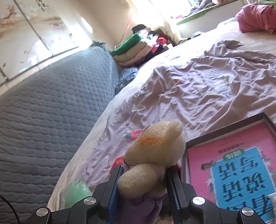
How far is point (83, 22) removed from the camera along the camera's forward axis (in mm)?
2267

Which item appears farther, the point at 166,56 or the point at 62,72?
the point at 166,56

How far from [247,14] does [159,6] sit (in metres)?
1.89

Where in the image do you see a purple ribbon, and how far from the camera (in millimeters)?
(138, 213), 89 millimeters

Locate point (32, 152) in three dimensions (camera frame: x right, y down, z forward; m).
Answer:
(-0.534, 0.187, 0.680)

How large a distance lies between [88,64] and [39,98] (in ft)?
2.40

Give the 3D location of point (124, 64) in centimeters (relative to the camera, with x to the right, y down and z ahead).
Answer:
(-17.0, -60.5, 199.5)

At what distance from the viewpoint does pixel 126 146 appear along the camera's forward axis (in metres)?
0.62

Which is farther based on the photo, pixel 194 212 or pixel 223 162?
pixel 223 162

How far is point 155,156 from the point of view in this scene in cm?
10.1

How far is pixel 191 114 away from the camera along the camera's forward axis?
0.54m

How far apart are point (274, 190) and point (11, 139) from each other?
3.171ft

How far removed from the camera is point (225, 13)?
2.21 meters

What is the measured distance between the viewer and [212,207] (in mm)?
64

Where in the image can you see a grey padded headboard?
(30, 118)

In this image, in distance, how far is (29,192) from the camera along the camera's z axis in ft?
1.79

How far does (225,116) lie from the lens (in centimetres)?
39.0

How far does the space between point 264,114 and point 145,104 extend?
0.54 meters

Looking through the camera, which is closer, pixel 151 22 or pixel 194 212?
pixel 194 212
